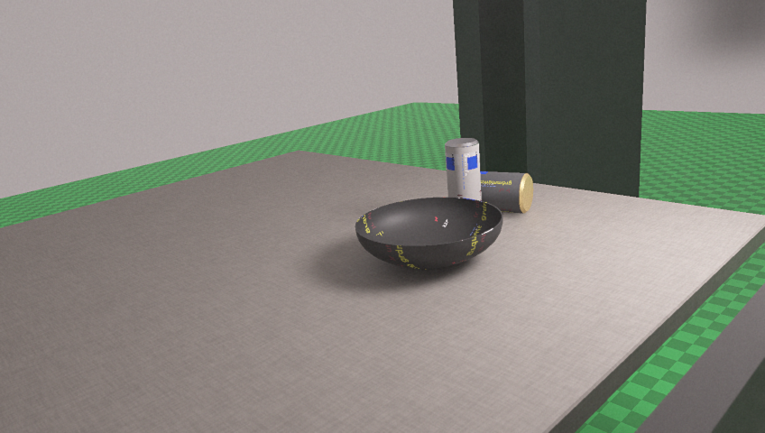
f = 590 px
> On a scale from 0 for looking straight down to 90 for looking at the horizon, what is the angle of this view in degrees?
72
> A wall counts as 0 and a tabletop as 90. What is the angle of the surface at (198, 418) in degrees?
90
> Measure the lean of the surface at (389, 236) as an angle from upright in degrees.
57
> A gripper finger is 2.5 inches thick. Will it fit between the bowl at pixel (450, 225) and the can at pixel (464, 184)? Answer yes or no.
no
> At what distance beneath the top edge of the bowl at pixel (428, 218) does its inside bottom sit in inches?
2.2
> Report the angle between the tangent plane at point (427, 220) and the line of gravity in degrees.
48
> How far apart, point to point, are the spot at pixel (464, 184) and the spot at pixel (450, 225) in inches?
2.9
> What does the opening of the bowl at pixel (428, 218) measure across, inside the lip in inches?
7.9
